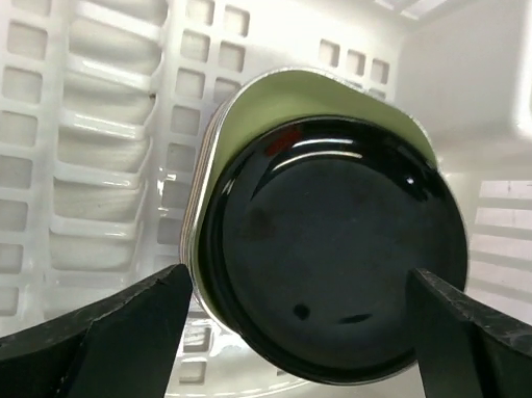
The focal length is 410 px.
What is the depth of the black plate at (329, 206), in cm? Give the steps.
Actual size ≈ 13.9 cm
Edge pixels: (260, 353), (402, 140)
Size in the image = √((402 - 260)² + (353 - 140)²) = 256 px
Distance from the camera = focal length · actual size / size in the image = 410 · 13.9 / 256 = 22.3 cm
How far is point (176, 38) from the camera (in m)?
0.23
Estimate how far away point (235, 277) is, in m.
0.20
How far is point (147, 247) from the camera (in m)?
0.23
